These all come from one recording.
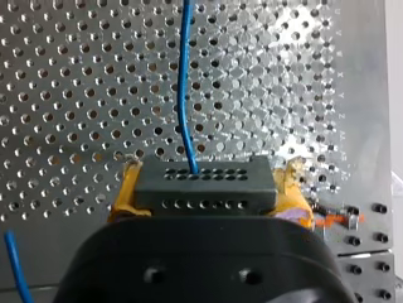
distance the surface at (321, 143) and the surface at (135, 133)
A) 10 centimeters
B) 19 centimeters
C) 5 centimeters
B

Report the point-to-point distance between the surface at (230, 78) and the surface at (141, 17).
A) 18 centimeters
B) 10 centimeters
B

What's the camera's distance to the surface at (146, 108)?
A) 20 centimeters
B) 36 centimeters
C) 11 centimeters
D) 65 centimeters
B

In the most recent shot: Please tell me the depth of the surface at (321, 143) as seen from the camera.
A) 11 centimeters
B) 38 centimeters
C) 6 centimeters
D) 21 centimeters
B

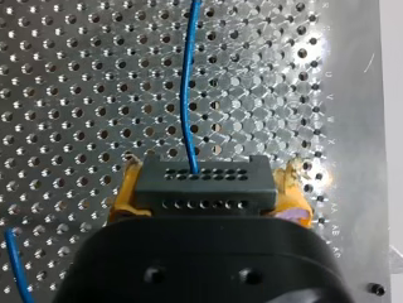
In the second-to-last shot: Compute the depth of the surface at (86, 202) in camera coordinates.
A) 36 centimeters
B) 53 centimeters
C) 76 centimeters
A

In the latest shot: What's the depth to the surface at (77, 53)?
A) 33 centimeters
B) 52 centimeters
A

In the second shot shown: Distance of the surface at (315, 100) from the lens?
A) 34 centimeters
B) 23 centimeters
A

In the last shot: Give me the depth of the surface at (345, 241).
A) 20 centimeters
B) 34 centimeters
B

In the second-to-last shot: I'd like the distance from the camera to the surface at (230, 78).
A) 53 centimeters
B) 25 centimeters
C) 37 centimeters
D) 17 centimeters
C

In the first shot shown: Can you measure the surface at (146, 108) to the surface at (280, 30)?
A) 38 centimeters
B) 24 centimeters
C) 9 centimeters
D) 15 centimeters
D

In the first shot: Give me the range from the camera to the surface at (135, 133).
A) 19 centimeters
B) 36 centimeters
B

